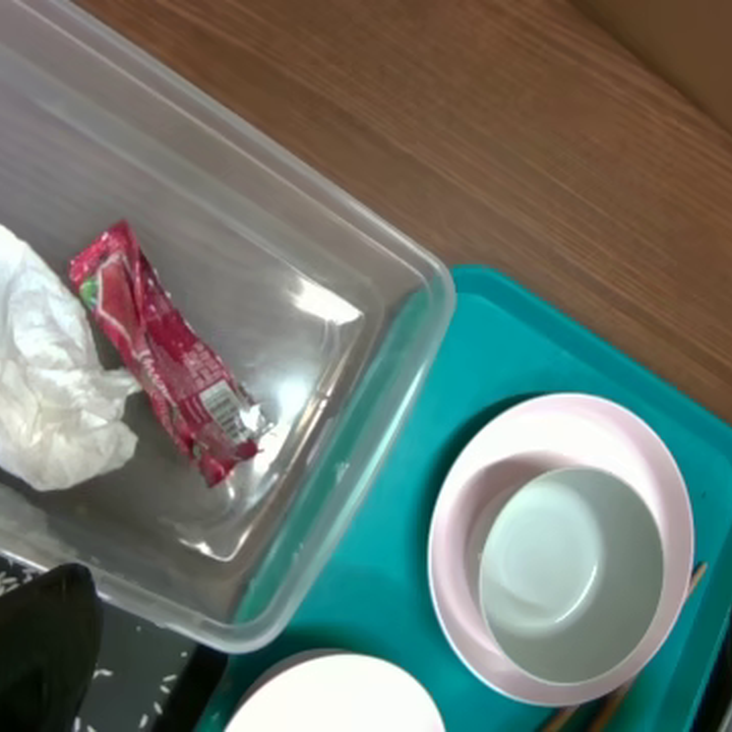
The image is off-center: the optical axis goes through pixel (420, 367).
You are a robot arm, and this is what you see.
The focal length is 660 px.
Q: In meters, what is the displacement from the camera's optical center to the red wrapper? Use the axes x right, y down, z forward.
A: (-0.111, 0.019, 0.337)
